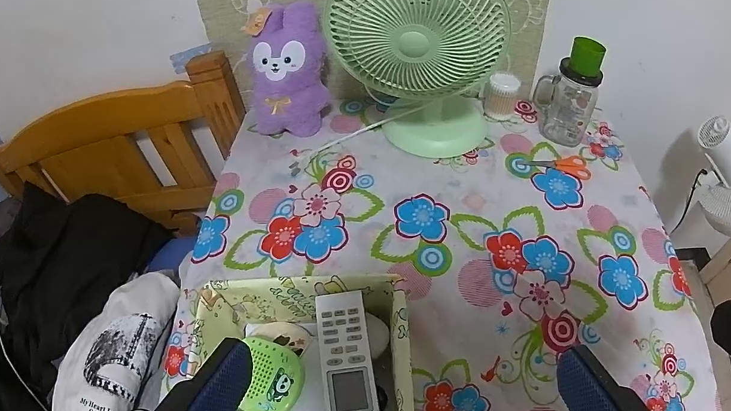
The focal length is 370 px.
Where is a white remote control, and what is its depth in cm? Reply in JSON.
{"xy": [350, 395], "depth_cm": 28.1}
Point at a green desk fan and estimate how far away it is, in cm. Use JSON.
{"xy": [416, 20], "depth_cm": 33.8}
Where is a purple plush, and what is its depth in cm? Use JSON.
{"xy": [290, 95], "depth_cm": 53.3}
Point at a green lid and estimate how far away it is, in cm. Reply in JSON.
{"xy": [589, 52], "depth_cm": 43.9}
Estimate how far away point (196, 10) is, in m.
0.472
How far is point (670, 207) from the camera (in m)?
0.942
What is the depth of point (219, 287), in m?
0.325
